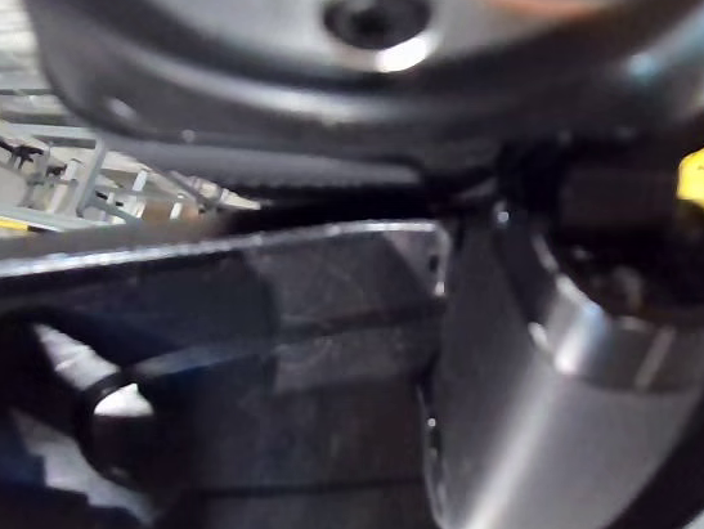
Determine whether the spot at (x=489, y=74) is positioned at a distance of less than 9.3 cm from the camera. yep
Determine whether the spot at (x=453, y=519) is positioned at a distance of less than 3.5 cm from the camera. nope
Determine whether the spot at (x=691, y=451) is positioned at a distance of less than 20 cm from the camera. yep
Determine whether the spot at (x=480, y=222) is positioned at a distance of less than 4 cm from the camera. nope
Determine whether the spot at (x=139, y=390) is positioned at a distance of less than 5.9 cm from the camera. nope
